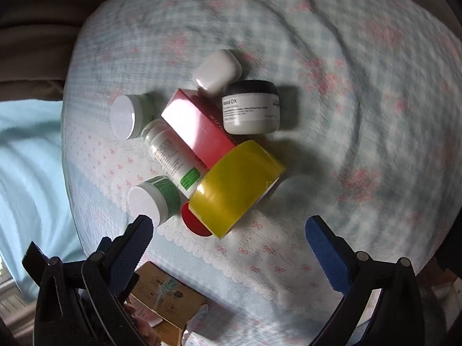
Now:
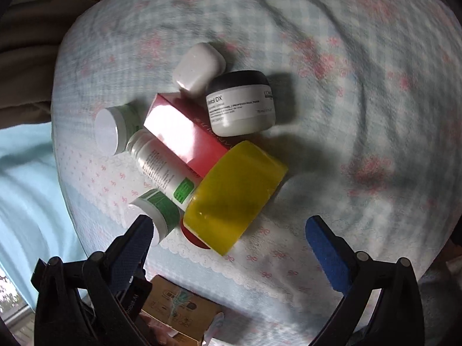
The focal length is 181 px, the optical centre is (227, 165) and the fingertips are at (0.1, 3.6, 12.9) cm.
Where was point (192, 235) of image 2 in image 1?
[192, 220]
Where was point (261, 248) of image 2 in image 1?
[252, 242]
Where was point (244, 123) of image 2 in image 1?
[253, 124]
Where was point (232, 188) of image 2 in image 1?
[234, 181]
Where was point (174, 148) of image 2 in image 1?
[187, 139]
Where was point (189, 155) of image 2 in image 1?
[200, 147]
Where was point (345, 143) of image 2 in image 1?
[338, 153]
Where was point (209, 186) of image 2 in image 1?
[213, 177]
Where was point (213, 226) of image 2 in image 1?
[212, 214]
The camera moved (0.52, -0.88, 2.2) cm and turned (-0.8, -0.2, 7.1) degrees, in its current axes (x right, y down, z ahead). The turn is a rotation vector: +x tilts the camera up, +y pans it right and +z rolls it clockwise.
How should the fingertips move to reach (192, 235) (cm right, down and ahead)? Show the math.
Match in image 1: (192, 220)
Lens distortion: too large to triangulate
Depth ~ 20.0 cm
Right of the camera ~ -4.1 cm
Down from the camera ~ 8.3 cm
From the fingertips = (right, down, depth) - fingertips = (-4.1, 8.3, 20.0) - (0.1, 3.6, 12.9) = (-4.2, 4.7, 7.1) cm
Between the fingers? no
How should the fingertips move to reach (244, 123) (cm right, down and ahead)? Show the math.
Match in image 1: (253, 124)
Lens distortion: small
Without the rotation = (253, 124) rotated by (0.8, 0.2, -7.1) degrees = (248, 118)
Parallax in y = 118 - 123 = -5 px, too small to triangulate
Depth ~ 12.8 cm
Right of the camera = (x - centre x) * depth / focal length = (244 - 227) * 12.8 / 181 = 1.2 cm
Down from the camera = (y - centre y) * depth / focal length = (123 - 165) * 12.8 / 181 = -3.0 cm
From the fingertips = (right, down, depth) - fingertips = (1.2, -3.0, 12.8) - (0.1, 3.6, 12.9) = (1.1, -6.6, -0.1) cm
Between the fingers? no
